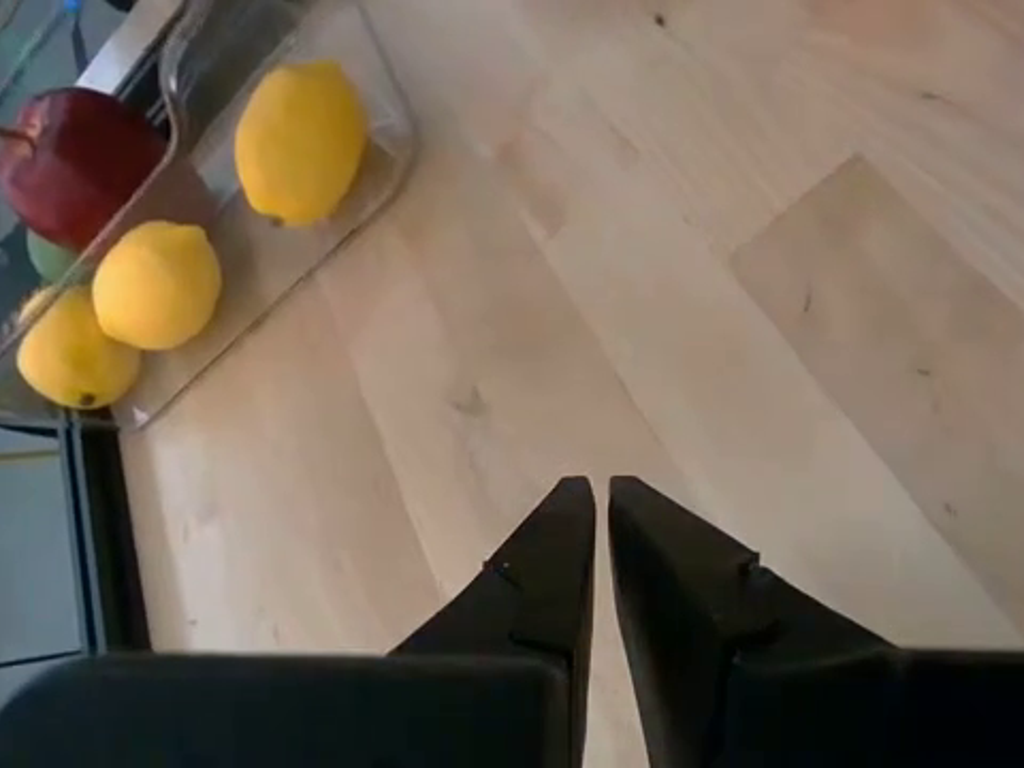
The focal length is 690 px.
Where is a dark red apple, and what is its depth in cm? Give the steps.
Location: (80, 152)
Opposite edges: (17, 214), (116, 100)
Size in the image = √((116 - 17)² + (214 - 100)²) = 151 px
Actual size ≈ 6.7 cm
Distance from the camera = focal length × actual size / size in the image = 690 × 6.7 / 151 = 30.6 cm
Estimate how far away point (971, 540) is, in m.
0.16
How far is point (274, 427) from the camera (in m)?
0.30
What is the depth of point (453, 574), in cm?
23.6
